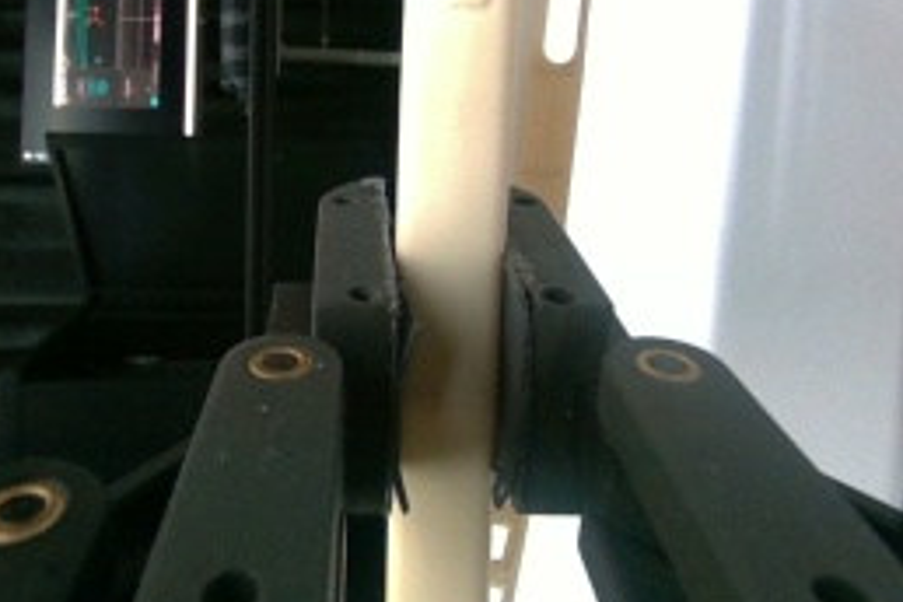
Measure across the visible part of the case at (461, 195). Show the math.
Physical size ≈ 1.2 cm
Edges: (396, 193), (504, 197)
Apparent size = √((504 − 396)² + (197 − 193)²) = 108 px
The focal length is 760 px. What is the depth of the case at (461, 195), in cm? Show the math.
Distance from the camera = focal length × physical size ÷ apparent size = 760 × 1.2 ÷ 108 = 8.4 cm
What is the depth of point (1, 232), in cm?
180.4
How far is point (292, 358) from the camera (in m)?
0.073
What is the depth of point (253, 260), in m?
1.194
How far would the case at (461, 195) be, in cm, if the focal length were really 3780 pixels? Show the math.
Distance from the camera = focal length × physical size ÷ apparent size = 3780 × 1.2 ÷ 108 = 42.0 cm
